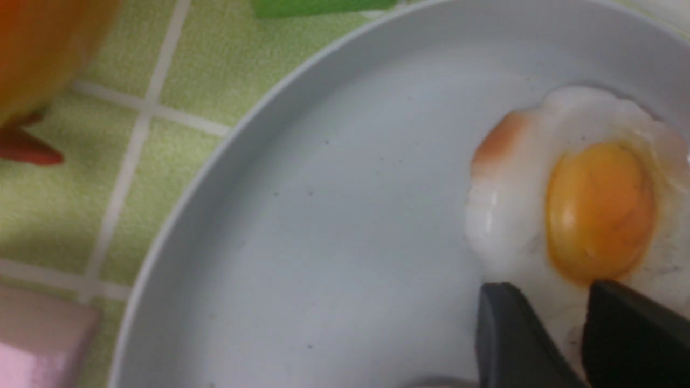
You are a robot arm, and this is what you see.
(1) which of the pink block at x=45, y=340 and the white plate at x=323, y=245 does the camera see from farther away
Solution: the white plate
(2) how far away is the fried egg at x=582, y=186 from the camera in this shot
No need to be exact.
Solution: 5in
